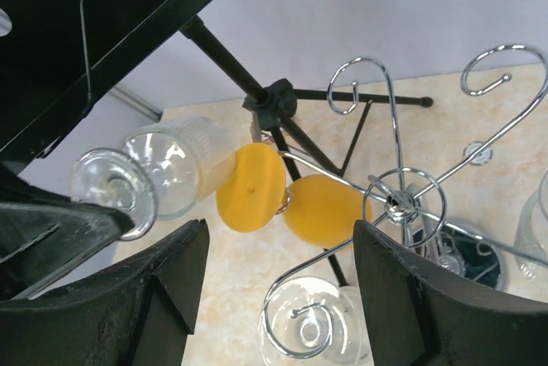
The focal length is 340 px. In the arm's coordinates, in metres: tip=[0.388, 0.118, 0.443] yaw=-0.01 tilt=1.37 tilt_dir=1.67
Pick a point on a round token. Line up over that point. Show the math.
Round token: pixel (248, 197)
Where the gripper would land: (419, 314)
Error right in the image: about -0.076 m
Error up in the image: about 0.065 m
Image right, in the arm's axes = (cos(yaw), sin(yaw)) = (cos(-0.01), sin(-0.01)) = (1.000, -0.010)
Image up, in the arm's axes = (-sin(yaw), cos(yaw)) = (0.010, 1.000)
Move = error right * image right + error up * image up = -0.076 * (1.000, -0.010) + 0.065 * (0.010, 1.000) = (-0.075, 0.066) m
Target = tip + move = (0.388, 0.118) + (-0.075, 0.066) = (0.313, 0.184) m
Distance to move = sqrt((-0.075)^2 + 0.066^2) = 0.100 m
Already lined up (within 0.02 m)? 0.100 >= 0.02, so no
